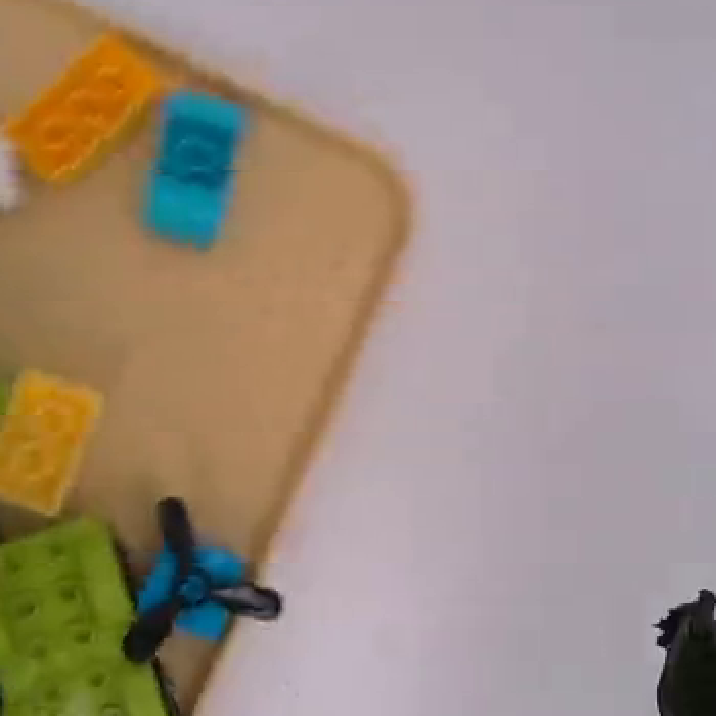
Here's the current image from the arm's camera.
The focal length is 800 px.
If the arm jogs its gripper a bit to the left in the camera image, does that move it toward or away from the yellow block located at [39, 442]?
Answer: toward
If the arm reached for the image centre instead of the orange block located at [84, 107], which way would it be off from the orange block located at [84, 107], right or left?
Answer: right
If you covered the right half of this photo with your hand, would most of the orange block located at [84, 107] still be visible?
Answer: yes
